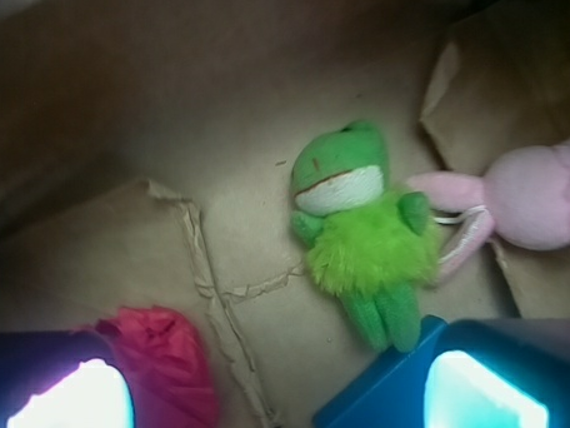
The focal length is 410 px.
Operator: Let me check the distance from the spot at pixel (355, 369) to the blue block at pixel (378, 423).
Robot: 1.9 cm
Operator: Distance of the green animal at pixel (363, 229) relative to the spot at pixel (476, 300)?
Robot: 5.8 cm
